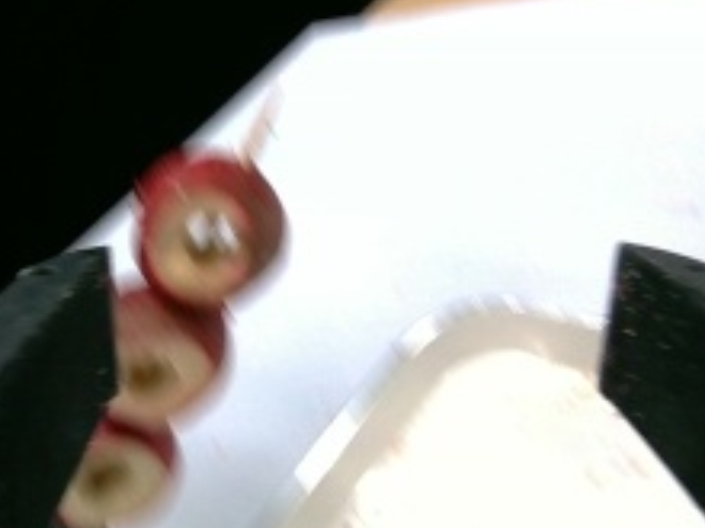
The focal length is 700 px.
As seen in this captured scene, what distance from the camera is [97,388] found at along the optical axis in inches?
3.48

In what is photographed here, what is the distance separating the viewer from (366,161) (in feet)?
1.240

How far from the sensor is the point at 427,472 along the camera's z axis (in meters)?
0.208

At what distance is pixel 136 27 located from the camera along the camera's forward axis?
4.323ft

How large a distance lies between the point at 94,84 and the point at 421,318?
1.193m

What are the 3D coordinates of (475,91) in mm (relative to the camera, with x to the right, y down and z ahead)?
(65, -93, 375)

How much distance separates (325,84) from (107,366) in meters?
0.430

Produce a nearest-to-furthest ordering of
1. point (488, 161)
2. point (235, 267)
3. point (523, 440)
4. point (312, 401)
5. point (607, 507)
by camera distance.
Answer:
point (235, 267) < point (607, 507) < point (523, 440) < point (312, 401) < point (488, 161)

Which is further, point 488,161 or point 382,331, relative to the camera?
point 488,161

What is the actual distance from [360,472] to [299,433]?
0.041m

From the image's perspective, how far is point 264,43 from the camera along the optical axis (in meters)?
1.527

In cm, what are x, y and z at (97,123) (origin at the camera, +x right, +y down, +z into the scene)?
(-48.8, -27.1, 129.2)

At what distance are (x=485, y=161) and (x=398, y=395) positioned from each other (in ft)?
0.455

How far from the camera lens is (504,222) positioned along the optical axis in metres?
0.282

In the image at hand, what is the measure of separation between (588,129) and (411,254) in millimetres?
91

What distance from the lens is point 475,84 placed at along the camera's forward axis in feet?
1.244

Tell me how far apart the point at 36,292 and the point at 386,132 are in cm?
32.3

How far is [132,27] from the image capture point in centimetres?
131.4

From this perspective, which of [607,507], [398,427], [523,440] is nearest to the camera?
[607,507]

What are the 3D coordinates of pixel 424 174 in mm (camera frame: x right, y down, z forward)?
(34, -43, 337)

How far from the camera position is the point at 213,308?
5.60 inches

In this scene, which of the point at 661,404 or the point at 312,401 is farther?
the point at 312,401

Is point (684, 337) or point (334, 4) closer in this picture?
point (684, 337)
